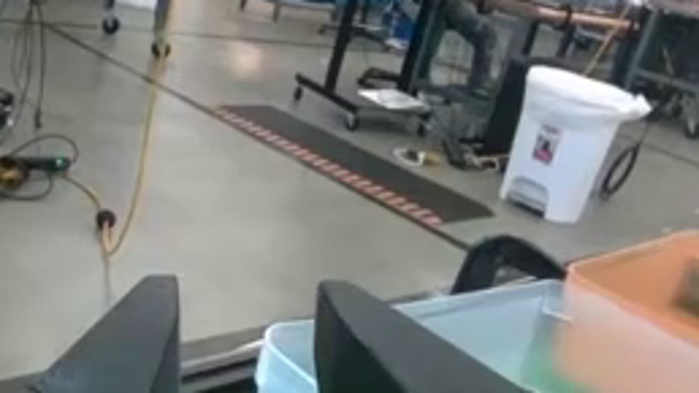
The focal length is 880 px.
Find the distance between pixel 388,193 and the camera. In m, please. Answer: 3.9
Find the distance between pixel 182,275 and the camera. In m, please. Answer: 2.6
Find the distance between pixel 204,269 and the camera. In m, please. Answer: 2.7
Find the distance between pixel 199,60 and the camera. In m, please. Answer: 5.2
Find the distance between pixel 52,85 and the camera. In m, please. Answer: 4.0
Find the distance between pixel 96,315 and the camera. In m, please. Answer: 2.3
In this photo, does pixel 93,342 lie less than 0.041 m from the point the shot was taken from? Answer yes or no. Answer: no
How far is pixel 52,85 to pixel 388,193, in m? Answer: 1.7
